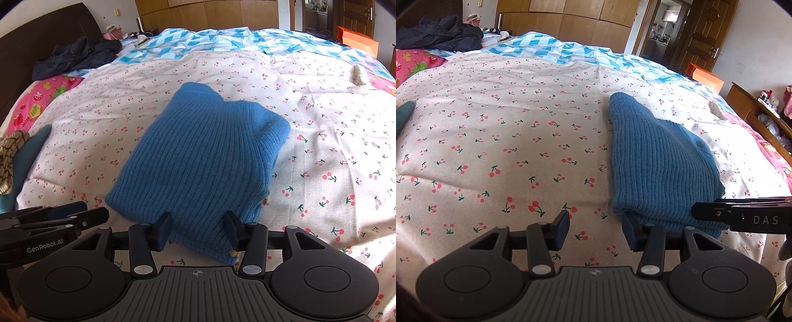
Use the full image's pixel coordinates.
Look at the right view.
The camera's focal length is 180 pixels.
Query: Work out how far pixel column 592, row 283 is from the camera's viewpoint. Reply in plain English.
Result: Pixel column 592, row 283 appears at a camera distance of 5.3 cm.
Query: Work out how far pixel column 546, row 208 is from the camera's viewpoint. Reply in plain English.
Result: Pixel column 546, row 208 appears at a camera distance of 18.0 cm.
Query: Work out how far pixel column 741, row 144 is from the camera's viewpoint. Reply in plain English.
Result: Pixel column 741, row 144 appears at a camera distance of 43.5 cm.
